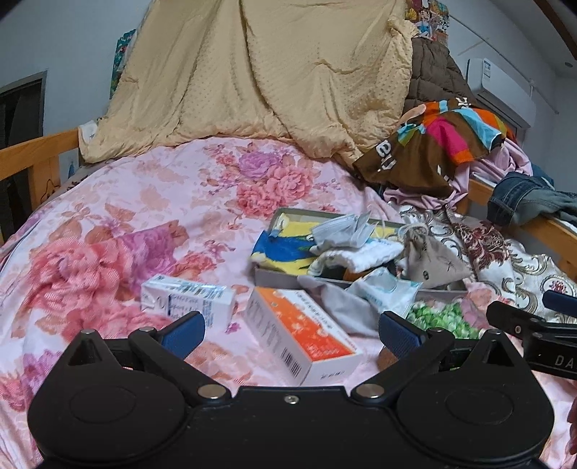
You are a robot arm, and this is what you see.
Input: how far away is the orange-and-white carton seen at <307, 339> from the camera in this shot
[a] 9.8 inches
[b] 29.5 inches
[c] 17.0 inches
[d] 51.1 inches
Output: [a] 9.8 inches
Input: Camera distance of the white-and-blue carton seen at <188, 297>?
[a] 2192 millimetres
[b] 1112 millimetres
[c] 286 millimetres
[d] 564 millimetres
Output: [c] 286 millimetres
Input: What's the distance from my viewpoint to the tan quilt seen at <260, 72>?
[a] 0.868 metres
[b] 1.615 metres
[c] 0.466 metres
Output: [a] 0.868 metres
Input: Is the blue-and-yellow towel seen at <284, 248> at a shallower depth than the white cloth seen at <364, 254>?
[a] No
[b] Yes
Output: [a] No
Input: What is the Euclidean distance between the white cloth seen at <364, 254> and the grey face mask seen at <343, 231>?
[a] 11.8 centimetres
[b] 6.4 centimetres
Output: [b] 6.4 centimetres
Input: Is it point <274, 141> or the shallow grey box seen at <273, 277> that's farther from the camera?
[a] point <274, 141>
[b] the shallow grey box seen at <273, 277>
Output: [a] point <274, 141>
